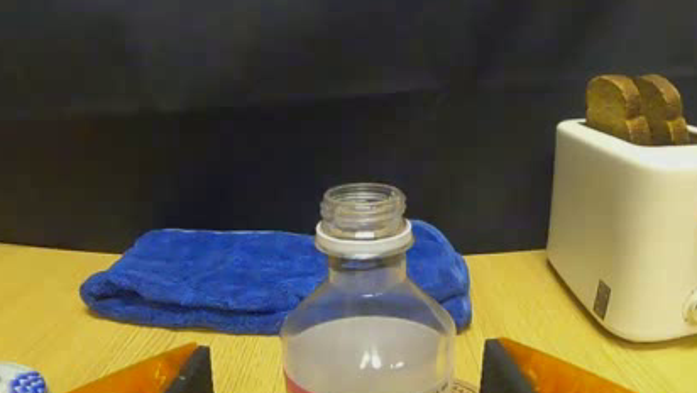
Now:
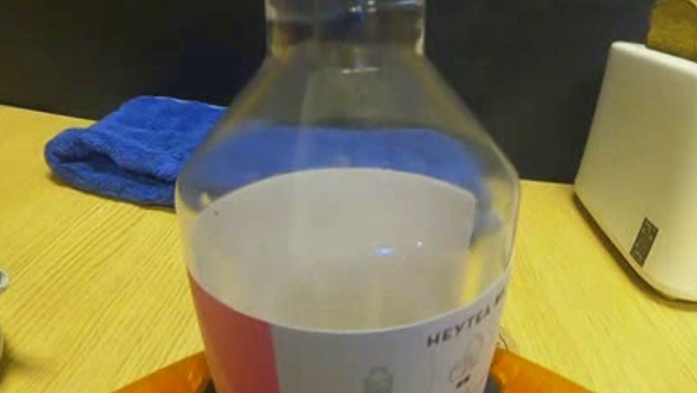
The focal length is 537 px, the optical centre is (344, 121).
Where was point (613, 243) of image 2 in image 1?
[579, 299]
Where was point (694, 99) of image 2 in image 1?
[624, 176]
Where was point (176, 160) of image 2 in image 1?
[194, 290]
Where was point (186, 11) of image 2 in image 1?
[179, 147]
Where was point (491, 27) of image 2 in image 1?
[448, 125]
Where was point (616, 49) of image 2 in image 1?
[560, 130]
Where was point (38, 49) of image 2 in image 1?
[51, 191]
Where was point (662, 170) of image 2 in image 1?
[607, 238]
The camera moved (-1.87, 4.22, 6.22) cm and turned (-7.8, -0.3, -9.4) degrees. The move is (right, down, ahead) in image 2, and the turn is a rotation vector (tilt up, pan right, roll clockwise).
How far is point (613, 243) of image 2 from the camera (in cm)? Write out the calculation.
Match in image 1: (579, 299)
Lens distortion: too large to triangulate
Depth by eye ~ 33.3 cm
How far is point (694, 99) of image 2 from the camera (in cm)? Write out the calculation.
Match in image 1: (624, 176)
Lens distortion: too large to triangulate
Depth by eye ~ 25.9 cm
